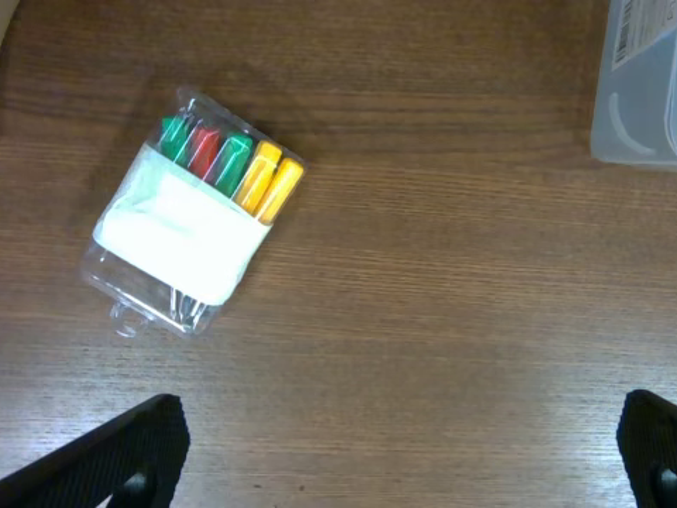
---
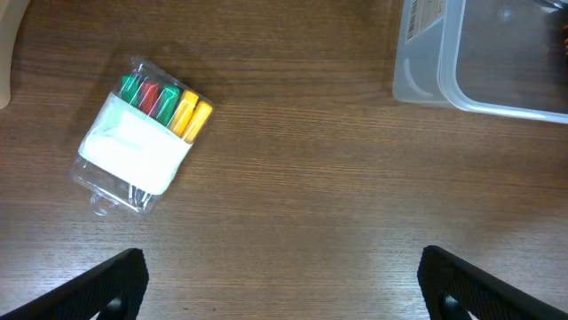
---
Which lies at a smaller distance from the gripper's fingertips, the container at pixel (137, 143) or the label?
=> the container
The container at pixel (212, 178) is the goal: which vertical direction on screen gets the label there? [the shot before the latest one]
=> down
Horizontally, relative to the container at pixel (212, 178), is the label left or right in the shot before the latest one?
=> right
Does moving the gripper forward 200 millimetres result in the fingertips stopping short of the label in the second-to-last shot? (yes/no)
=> no
